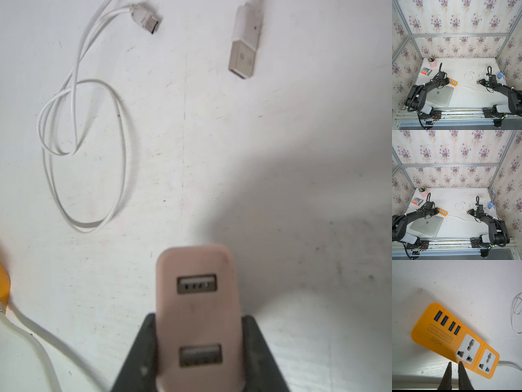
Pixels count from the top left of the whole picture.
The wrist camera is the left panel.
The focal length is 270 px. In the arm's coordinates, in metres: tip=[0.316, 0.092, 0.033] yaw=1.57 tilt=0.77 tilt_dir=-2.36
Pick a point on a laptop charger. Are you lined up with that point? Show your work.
Laptop charger: at (194, 270)
Where the gripper would land, going straight down: (244, 298)
Gap right in the picture ≈ 0.003 m
Gap up in the picture ≈ 0.021 m
Picture right, in the arm's axes = (cos(yaw), sin(yaw)) = (cos(1.57), sin(1.57)) = (0.001, 1.000)
Picture up, in the arm's axes = (-sin(yaw), cos(yaw)) = (-1.000, 0.001)
Move = gap right × picture right + gap up × picture up = 0.003 × (0.001, 1.000) + 0.021 × (-1.000, 0.001) = (-0.021, 0.003) m
Target = tip + move = (0.316, 0.092) + (-0.021, 0.003) = (0.295, 0.095) m
Length of the move = √((-0.021)² + 0.003²) = 0.021 m
Lined up (within 0.02 m)? 0.021 ≥ 0.02, so no
